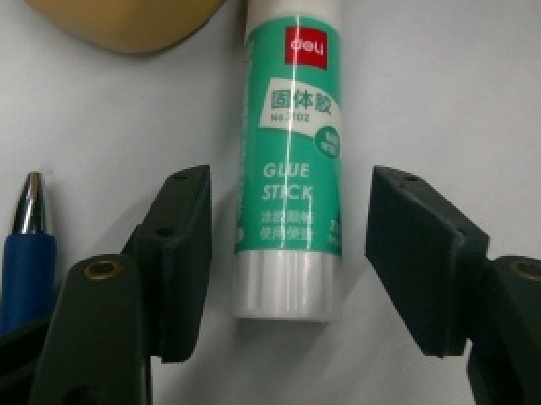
Give me the depth of the blue pen at x=28, y=246. Round it.
Answer:
10 centimetres.
I'm wondering how far the blue pen at x=28, y=246 is from the spot at x=311, y=331. Round it.
Answer:
7 centimetres.
How far does the camera sit from the spot at x=250, y=297? Round it.
Answer:
9 centimetres.
Find the depth of the spot at x=250, y=333. Round it.
Answer:
11 centimetres.
Estimate how far from the lens the spot at x=311, y=331 is. Round it.
Answer:
11 centimetres.
Give the 3D distance separating the spot at x=370, y=44 and the spot at x=67, y=42. Round it.
Answer:
9 centimetres.
Camera-to-spot at x=370, y=44 range? Round it.
Answer:
13 centimetres.
Please report the distance between the lens and the spot at x=219, y=111. Round it.
Answer:
12 centimetres.
